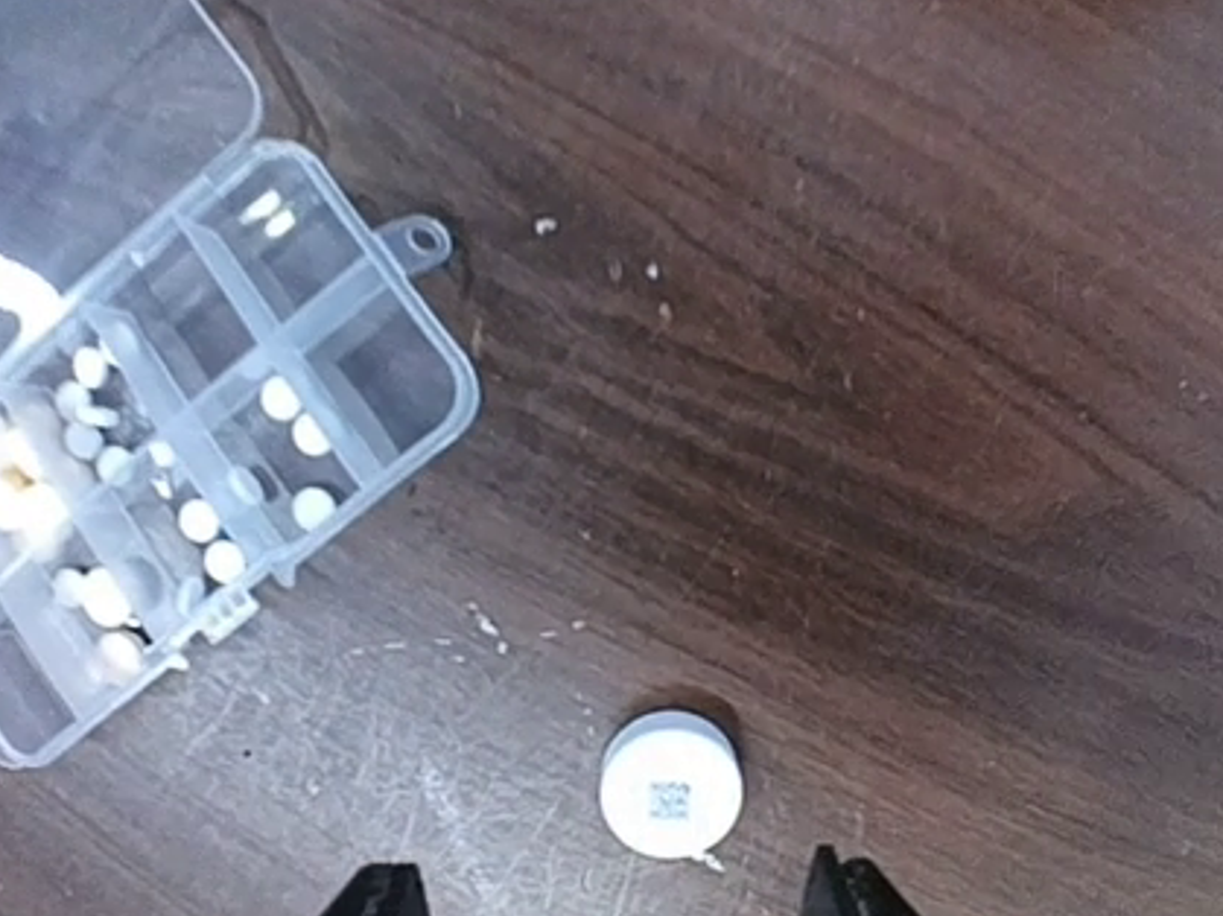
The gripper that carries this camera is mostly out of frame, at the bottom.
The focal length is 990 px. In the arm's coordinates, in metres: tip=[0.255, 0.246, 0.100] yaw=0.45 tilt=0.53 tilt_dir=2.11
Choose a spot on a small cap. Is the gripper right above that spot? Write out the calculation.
Small cap: at (666, 768)
Where the gripper would land: (639, 737)
Gap right in the image ≈ 0.005 m
Gap up in the image ≈ -0.006 m
Image right, in the arm's axes = (cos(yaw), sin(yaw)) = (cos(0.45), sin(0.45)) = (0.900, 0.435)
Image up, in the arm's axes = (-sin(yaw), cos(yaw)) = (-0.435, 0.900)
Move = gap right * image right + gap up * image up = 0.005 * (0.900, 0.435) + (-0.006) * (-0.435, 0.900) = (0.007, -0.003) m
New position = tip + move = (0.255, 0.246) + (0.007, -0.003) = (0.262, 0.243) m
Distance to move = sqrt(0.007^2 + (-0.003)^2) = 0.008 m
Lined up (within 0.02 m)? 0.008 < 0.02, so yes
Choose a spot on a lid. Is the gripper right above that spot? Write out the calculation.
Lid: at (56, 88)
Where the gripper would land: (639, 737)
Gap right in the image ≈ -0.126 m
Gap up in the image ≈ 0.131 m
Image right, in the arm's axes = (cos(yaw), sin(yaw)) = (cos(0.45), sin(0.45)) = (0.900, 0.435)
Image up, in the arm's axes = (-sin(yaw), cos(yaw)) = (-0.435, 0.900)
Move = gap right * image right + gap up * image up = -0.126 * (0.900, 0.435) + 0.131 * (-0.435, 0.900) = (-0.170, 0.063) m
New position = tip + move = (0.255, 0.246) + (-0.170, 0.063) = (0.085, 0.309) m
Distance to move = sqrt((-0.170)^2 + 0.063^2) = 0.181 m
Lined up (within 0.02 m)? 0.181 >= 0.02, so no
